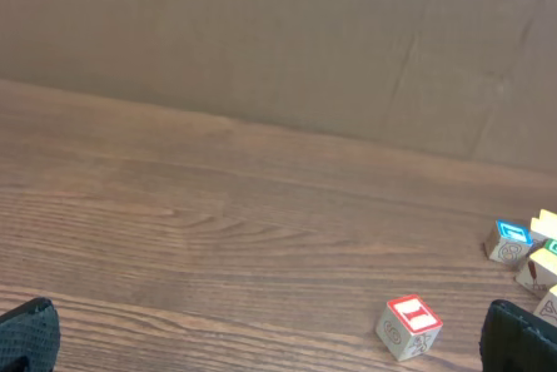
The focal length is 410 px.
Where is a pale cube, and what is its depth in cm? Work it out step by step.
Position in the image: (408, 326)
Opposite edges: (386, 307), (428, 349)
Span in pixels = √((428 - 386)² + (349 - 307)²) = 59 px
Physical span ≈ 4.3 cm
Depth = focal length · physical span / span in pixels = 410 · 4.3 / 59 = 29.9 cm
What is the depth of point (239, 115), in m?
0.629
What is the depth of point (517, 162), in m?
0.630
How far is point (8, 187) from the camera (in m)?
0.388
